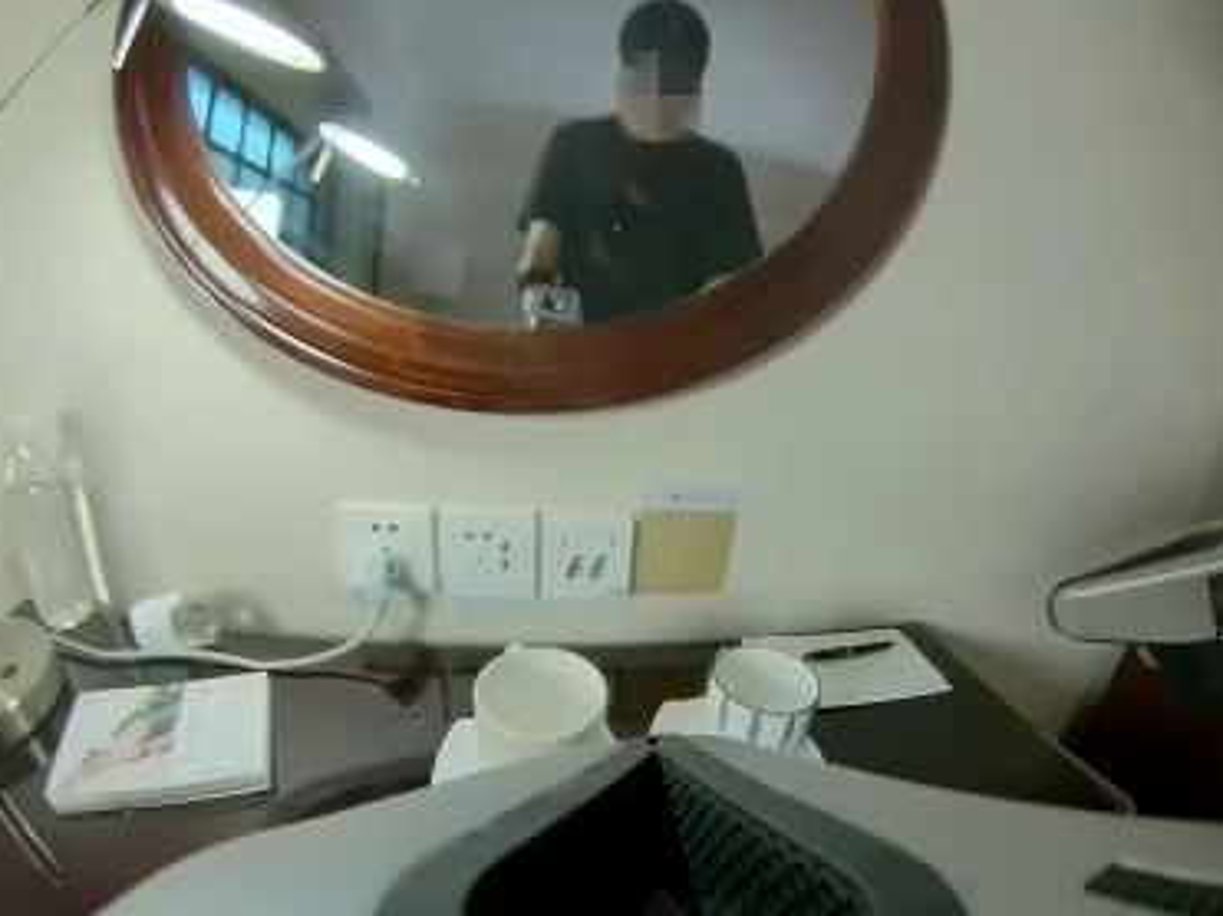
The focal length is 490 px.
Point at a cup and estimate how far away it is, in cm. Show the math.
Position in the image: (763, 696)
Endpoints: (710, 683), (816, 710)
Size in the image = √((816 − 710)² + (710 − 683)²) = 109 px
Real size ≈ 7.4 cm
Depth = focal length × real size / size in the image = 490 × 7.4 / 109 = 33.3 cm
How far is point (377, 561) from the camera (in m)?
0.430
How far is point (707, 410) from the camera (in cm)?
46.5
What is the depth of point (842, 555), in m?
0.553
